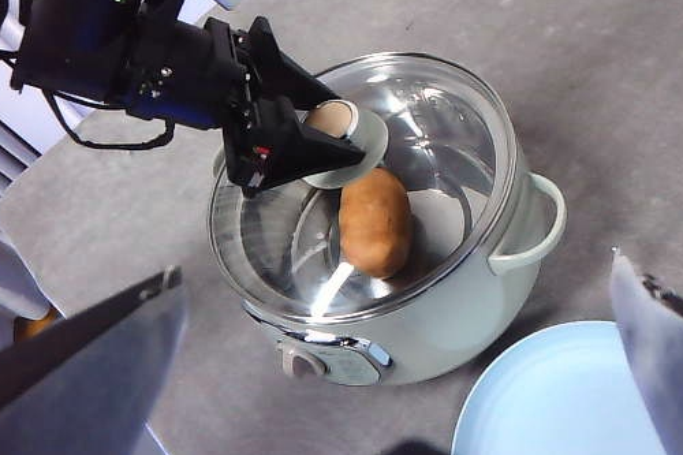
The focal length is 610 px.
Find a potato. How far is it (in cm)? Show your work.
Location: (373, 211)
Opposite edges: (339, 223), (411, 223)
Apparent size = 411 - 339 = 72 px
Physical size ~ 5.8 cm
Distance = focal length * physical size / apparent size = 610 * 5.8 / 72 = 49.1 cm
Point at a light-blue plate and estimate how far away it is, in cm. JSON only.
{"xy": [552, 422], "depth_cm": 43.6}
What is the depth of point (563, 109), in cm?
60.4
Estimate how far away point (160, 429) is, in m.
0.532
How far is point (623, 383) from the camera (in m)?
0.437
